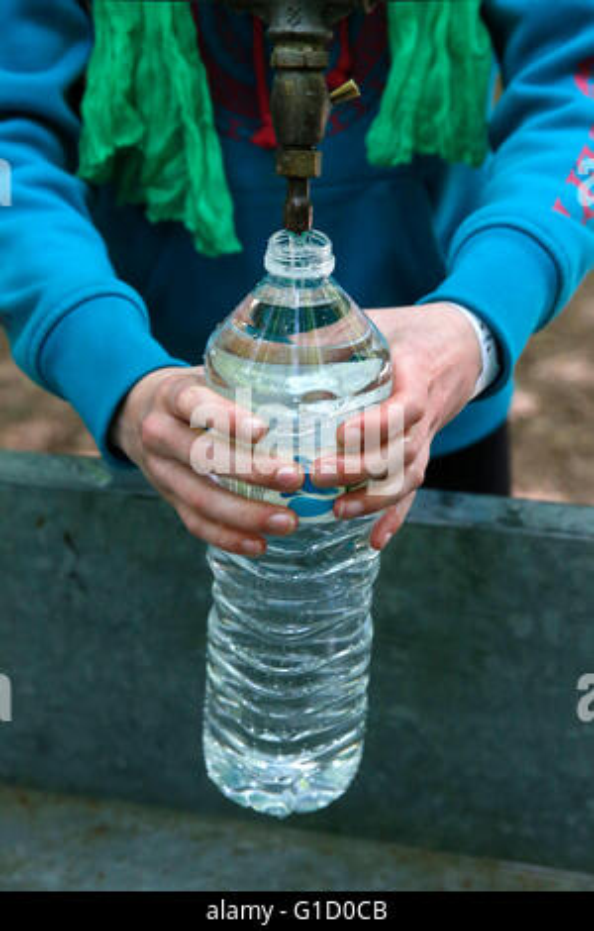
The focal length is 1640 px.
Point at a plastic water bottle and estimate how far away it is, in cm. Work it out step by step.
Position in the image: (307, 569)
Opposite edges: (284, 815), (311, 232)
Apparent size = √((311 − 284)² + (815 − 232)²) = 584 px
Real size ≈ 30.5 cm
Distance from the camera = focal length × real size ÷ apparent size = 1640 × 30.5 ÷ 584 = 85.7 cm
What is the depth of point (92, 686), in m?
0.907
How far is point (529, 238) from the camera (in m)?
0.745
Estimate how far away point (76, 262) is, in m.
0.728
